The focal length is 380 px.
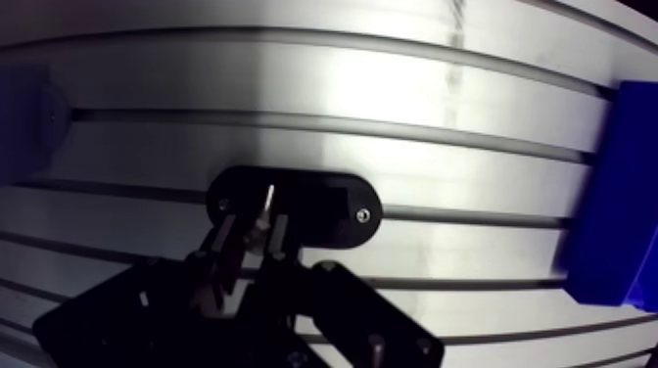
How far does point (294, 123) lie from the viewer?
219 mm

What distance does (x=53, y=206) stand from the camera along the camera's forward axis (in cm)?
22.5

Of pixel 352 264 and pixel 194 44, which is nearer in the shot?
pixel 194 44

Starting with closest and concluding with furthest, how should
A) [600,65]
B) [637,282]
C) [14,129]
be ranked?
[14,129]
[600,65]
[637,282]

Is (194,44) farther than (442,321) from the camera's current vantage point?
No

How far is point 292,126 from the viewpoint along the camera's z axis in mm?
219

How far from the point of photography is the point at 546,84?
207 mm

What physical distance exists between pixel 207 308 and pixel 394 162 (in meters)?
0.141

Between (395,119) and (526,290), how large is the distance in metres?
0.166

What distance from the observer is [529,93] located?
20.9 cm

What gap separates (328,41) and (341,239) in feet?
0.379

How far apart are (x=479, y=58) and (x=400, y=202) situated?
0.342 feet

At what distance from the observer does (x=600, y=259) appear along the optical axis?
0.198 metres

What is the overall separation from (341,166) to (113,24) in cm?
17.3

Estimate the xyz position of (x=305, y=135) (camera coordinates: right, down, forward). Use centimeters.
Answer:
(-1.2, -3.4, 21.6)

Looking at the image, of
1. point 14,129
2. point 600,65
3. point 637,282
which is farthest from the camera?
point 637,282

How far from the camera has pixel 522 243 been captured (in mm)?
238

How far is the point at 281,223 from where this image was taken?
6.56 inches

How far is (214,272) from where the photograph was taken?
131 mm

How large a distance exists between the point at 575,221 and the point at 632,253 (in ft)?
0.216

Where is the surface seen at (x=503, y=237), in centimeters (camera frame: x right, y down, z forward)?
(12.3, 3.0, 23.6)

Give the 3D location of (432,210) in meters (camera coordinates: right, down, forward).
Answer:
(0.070, 0.011, 0.238)

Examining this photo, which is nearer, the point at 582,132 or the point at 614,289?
the point at 614,289
